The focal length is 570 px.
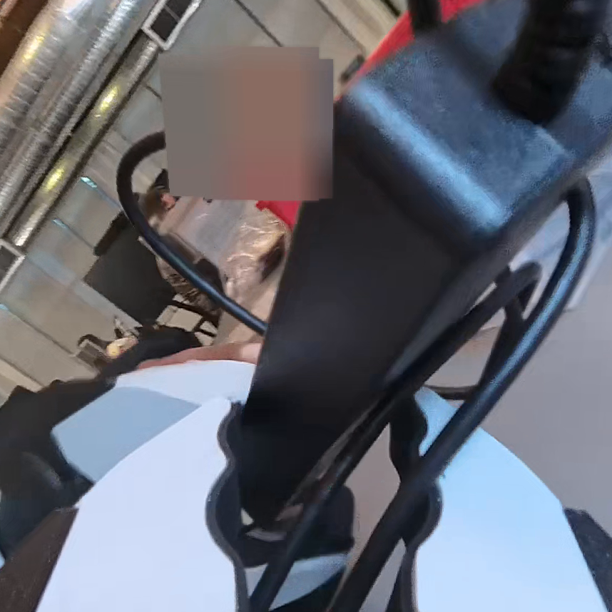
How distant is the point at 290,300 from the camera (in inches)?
4.01

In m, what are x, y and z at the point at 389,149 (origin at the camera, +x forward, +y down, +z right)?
(0.074, -0.017, 0.010)

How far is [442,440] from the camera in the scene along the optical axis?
9.8cm

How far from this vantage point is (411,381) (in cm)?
11.0

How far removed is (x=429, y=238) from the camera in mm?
75

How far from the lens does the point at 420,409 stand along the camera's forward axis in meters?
0.114

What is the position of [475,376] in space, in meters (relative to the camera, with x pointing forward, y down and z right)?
(0.353, 0.047, 0.107)

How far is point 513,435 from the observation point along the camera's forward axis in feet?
0.911

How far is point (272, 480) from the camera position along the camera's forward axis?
13.5 centimetres

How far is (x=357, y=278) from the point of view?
0.088 meters

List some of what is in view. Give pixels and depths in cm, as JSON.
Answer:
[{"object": "hub", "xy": [380, 214], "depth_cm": 7.8}]
